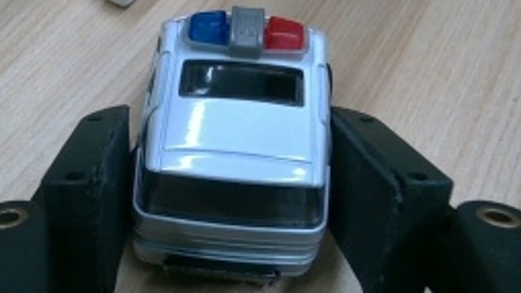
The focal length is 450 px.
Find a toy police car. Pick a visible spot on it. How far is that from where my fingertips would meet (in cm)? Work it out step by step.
Where the fingertips would meet: at (218, 140), depth ≈ 10.8 cm
Toy police car: at (234, 146), depth ≈ 8.1 cm
Ahead = object depth − fingertip depth = 8.1 − 10.8 = -2.7 cm
Right of the fingertips ≈ 0.2 cm
Down from the fingertips ≈ 0.2 cm
Total distance = √(ahead² + right² + down²) = √((-2.7)² + 0.2² + 0.2²) = 2.7 cm
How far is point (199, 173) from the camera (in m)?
0.08
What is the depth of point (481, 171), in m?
0.12
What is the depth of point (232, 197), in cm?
8.0
